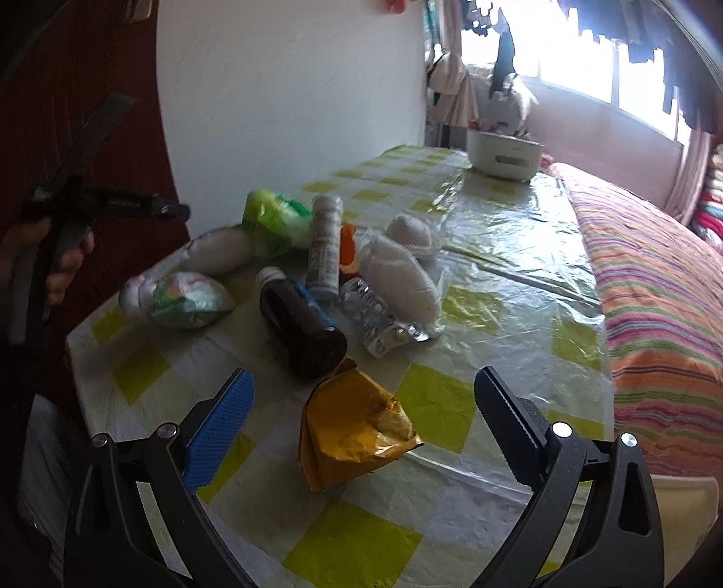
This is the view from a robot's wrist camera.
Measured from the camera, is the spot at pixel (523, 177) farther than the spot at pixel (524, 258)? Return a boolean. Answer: True
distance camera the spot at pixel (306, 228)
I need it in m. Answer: It's roughly 0.264 metres from the lens.
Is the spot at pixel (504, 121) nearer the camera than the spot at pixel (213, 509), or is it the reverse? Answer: The spot at pixel (213, 509) is nearer the lens.
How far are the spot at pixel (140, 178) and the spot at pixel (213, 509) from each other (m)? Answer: About 0.420 metres, straight-line.
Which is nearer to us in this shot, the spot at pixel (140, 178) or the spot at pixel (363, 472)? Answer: The spot at pixel (363, 472) is nearer the lens.
